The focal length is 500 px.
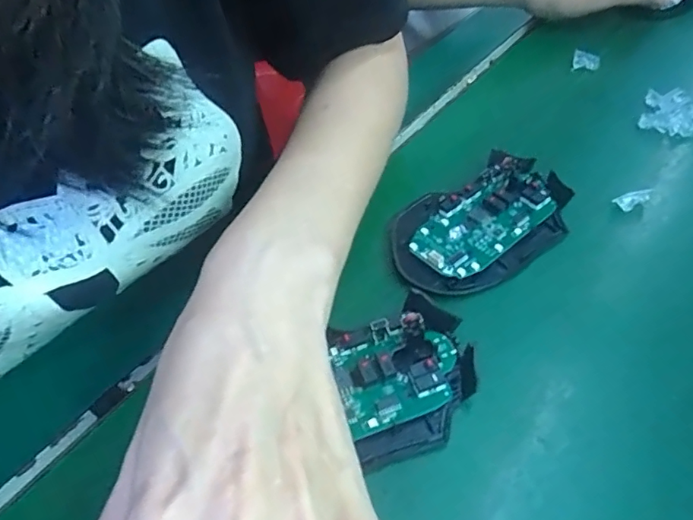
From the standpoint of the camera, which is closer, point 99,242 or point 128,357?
point 99,242

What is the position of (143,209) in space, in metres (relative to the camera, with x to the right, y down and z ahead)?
(-0.078, -0.020, 0.201)

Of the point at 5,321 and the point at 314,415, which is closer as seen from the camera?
the point at 314,415

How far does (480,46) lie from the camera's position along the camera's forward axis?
1.607ft

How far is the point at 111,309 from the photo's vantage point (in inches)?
9.97

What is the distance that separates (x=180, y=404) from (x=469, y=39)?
0.48 meters

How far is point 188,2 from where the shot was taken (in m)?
0.19

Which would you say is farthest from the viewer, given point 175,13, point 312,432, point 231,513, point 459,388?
point 459,388

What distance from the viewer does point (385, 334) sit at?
9.16 inches

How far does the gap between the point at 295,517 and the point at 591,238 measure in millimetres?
430

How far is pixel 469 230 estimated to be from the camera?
0.28 m

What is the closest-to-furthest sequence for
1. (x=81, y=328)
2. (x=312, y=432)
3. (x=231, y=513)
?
1. (x=231, y=513)
2. (x=312, y=432)
3. (x=81, y=328)

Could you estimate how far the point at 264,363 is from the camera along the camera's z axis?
16.1 cm

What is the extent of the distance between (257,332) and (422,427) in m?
0.09

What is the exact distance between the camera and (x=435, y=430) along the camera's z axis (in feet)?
0.68

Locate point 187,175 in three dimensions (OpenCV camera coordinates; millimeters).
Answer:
(-64, -34, 210)

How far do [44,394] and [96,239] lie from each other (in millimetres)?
95

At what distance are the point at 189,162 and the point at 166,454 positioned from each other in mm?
113

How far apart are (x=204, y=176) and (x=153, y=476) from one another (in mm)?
121

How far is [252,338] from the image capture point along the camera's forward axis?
16.4cm

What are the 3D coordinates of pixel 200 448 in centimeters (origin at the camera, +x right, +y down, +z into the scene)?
(-4.1, 5.4, 14.7)

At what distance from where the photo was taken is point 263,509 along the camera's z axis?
142mm

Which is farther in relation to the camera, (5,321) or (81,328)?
(81,328)
